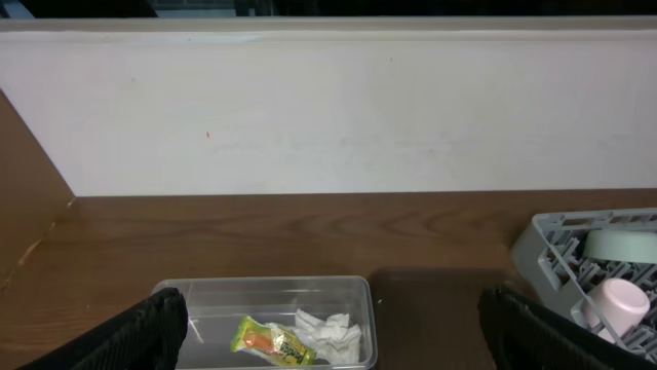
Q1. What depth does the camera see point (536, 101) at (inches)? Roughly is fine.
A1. approx. 25 in

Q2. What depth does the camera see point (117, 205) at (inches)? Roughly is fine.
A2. approx. 30 in

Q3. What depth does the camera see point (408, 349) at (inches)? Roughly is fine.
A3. approx. 21 in

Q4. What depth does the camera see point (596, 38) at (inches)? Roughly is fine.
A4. approx. 22 in

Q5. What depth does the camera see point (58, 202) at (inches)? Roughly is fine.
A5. approx. 29 in

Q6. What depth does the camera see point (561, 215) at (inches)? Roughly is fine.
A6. approx. 24 in

